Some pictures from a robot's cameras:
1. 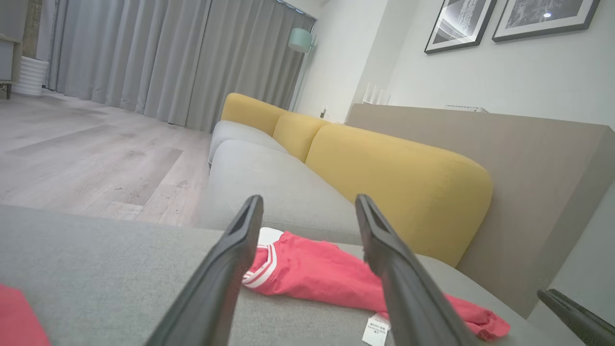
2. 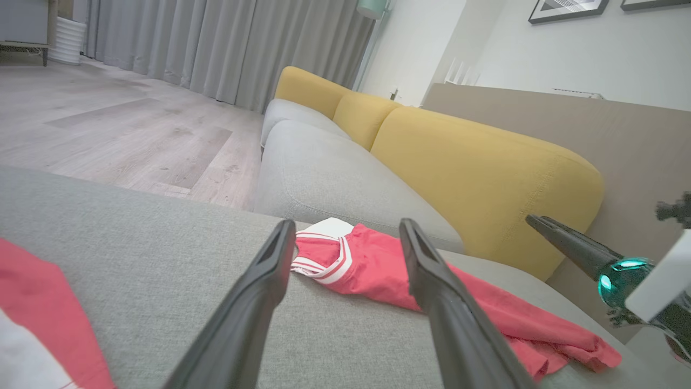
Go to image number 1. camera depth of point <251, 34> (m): 3.1
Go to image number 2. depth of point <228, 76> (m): 3.0
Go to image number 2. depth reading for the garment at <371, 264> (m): 0.3
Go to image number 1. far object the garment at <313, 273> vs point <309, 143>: point <309, 143>
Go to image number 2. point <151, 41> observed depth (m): 2.8
